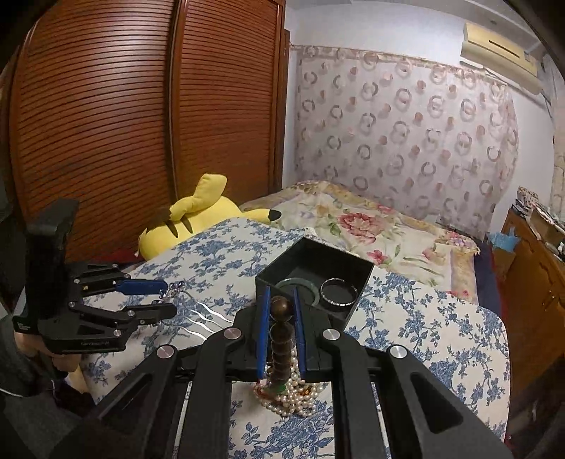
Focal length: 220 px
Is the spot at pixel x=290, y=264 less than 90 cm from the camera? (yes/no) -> yes
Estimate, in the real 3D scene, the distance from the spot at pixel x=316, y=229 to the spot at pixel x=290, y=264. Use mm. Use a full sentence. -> The spot at pixel x=290, y=264 lies at a distance from the spot at pixel x=316, y=229 of about 719 mm.
